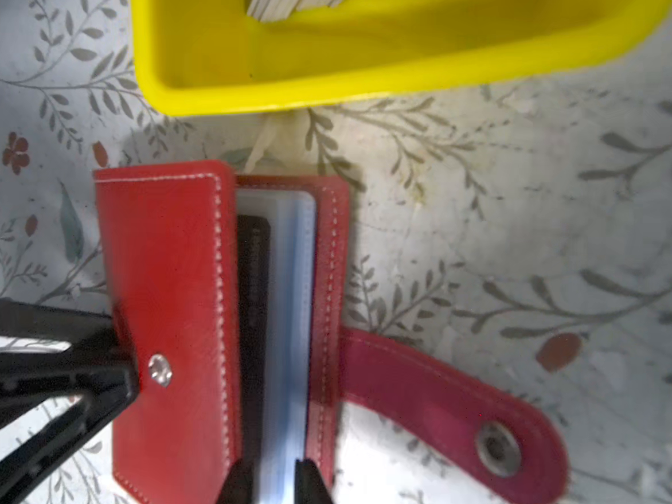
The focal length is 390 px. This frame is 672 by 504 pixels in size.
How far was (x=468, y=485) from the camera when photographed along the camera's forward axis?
11.4cm

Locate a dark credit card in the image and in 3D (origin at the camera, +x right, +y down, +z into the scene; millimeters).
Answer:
(254, 282), at (-22, 7, 97)

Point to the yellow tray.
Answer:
(339, 86)

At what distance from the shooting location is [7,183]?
0.488 ft

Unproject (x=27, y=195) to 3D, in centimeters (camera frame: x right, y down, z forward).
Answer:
(-13.1, -2.2, 14.6)

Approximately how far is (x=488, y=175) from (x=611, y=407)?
0.060 m

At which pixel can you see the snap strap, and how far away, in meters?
[457,420], 0.103 meters

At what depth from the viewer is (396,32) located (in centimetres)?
10.7

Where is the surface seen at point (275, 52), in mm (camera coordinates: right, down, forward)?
(-19, -55, 114)

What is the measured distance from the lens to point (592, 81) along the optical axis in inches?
3.91

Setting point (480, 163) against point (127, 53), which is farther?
point (127, 53)

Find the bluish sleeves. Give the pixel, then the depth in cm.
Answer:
(289,342), 10.2 cm

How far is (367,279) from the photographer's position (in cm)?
11.5

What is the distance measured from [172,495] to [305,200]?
0.089 m

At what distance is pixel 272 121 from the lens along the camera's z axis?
11.8 centimetres

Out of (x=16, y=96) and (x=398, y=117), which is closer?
(x=398, y=117)

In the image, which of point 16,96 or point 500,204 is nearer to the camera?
point 500,204

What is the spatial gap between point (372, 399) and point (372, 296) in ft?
0.094

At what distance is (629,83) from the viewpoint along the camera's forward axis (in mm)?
98

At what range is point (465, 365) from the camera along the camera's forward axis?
0.111 metres
